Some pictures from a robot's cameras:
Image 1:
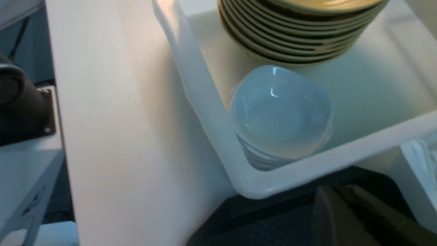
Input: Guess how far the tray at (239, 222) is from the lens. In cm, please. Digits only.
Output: 39.4
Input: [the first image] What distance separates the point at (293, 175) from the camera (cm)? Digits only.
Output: 29.1
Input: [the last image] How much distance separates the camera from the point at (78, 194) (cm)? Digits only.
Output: 41.5
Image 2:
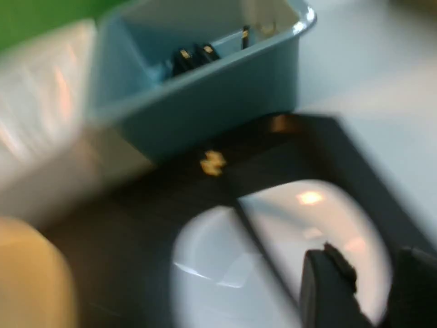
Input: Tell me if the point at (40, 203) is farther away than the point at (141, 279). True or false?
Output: True
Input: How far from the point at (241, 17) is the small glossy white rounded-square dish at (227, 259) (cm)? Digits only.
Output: 40.7
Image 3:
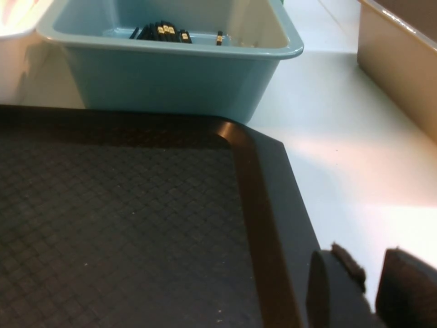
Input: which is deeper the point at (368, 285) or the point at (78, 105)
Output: point at (78, 105)
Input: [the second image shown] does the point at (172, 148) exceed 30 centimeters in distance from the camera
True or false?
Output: True
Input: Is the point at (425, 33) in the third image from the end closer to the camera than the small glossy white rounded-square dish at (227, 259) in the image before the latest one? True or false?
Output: False
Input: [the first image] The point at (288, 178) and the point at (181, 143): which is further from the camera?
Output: point at (181, 143)
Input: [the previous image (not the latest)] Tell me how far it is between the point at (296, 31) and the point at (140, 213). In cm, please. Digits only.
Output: 22.7
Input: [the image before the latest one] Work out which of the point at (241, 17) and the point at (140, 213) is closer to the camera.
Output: point at (140, 213)
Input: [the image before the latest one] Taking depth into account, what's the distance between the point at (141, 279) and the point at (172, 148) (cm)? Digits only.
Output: 13.0
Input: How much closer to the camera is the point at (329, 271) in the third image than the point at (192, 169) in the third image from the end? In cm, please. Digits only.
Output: 34.4
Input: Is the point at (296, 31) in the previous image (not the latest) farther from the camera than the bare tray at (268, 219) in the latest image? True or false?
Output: True
